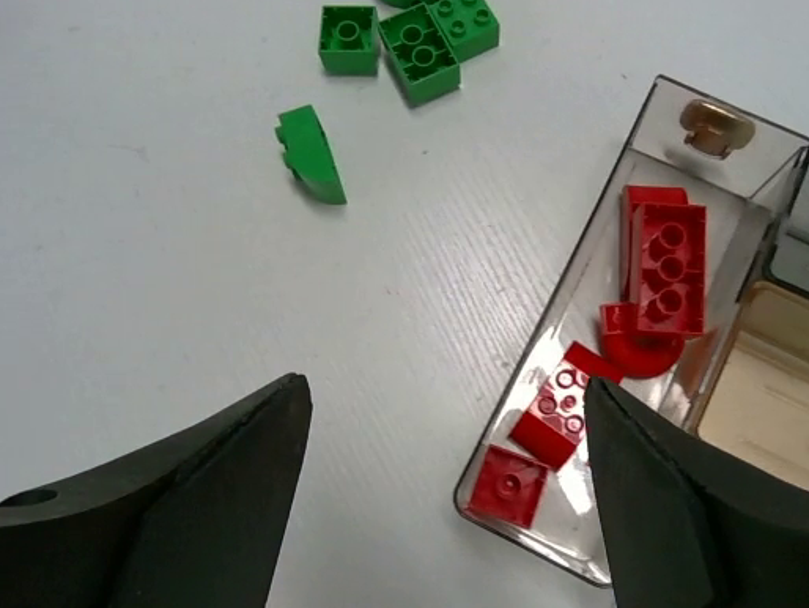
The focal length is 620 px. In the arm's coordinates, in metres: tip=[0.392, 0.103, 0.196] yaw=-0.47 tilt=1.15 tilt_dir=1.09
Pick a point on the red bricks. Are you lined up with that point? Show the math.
Red bricks: pixel (669, 259)
Going straight down, the gripper lands at: (453, 443)
Error right in the picture: about 0.103 m
Error up in the picture: about 0.085 m
Picture right, in the arm's axes = (cos(yaw), sin(yaw)) = (cos(-0.47), sin(-0.47)) = (0.892, -0.453)
Picture up, in the arm's axes = (-sin(yaw), cos(yaw)) = (0.453, 0.892)
Move = error right * picture right + error up * picture up = 0.103 * (0.892, -0.453) + 0.085 * (0.453, 0.892) = (0.130, 0.029) m
Goal = tip + move = (0.392, 0.103) + (0.130, 0.029) = (0.522, 0.132) m
Length of the move = sqrt(0.130^2 + 0.029^2) = 0.133 m
Lined up (within 0.02 m)? 0.133 >= 0.02, so no
